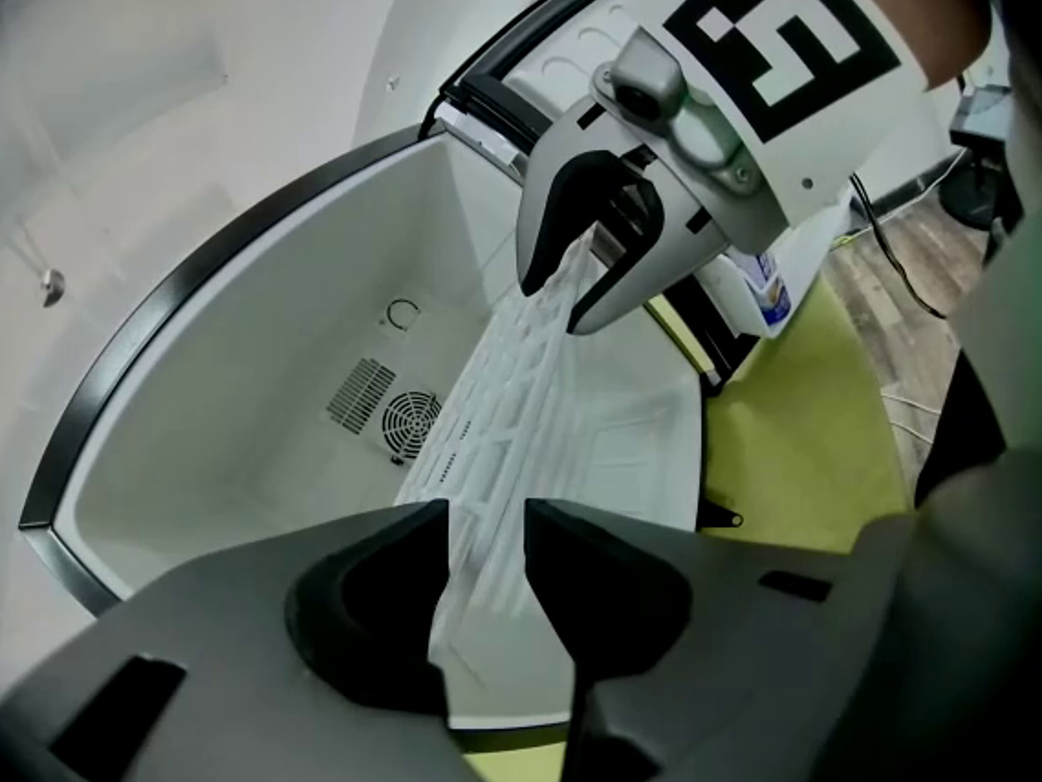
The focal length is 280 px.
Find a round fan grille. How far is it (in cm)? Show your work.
Location: (409, 416)
Edges: (392, 449), (422, 392)
Size in the image = sqrt((422 - 392)^2 + (449 - 392)^2) = 64 px
Actual size: about 7.9 cm
Depth = focal length * actual size / size in the image = 280 * 7.9 / 64 = 34.6 cm
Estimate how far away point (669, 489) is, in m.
0.269
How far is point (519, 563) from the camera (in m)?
0.319
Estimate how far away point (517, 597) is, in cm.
29.4
